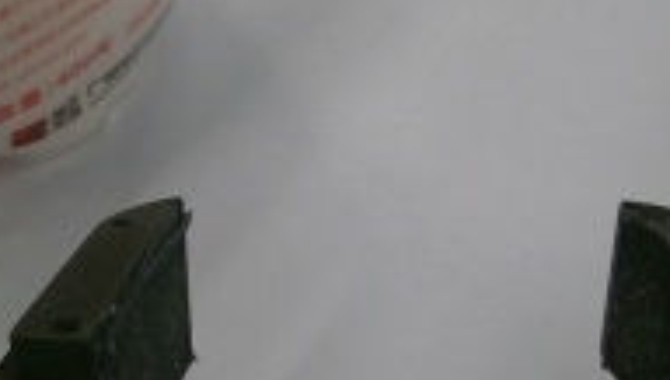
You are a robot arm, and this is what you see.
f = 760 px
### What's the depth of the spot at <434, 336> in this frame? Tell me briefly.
Roughly 19 centimetres.

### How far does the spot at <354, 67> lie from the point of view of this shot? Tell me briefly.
Estimated at 23 centimetres.

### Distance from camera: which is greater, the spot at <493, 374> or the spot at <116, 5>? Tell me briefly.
Looks like the spot at <493, 374>.

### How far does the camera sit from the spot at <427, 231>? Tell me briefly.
It's 20 centimetres away.

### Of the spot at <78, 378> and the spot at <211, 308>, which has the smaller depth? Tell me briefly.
The spot at <78, 378>.

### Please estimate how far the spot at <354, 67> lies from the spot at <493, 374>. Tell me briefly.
Looks like 10 centimetres.

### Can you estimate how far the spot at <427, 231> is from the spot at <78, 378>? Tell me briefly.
Roughly 14 centimetres in a straight line.

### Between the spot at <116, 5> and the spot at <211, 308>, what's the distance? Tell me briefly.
Roughly 7 centimetres.

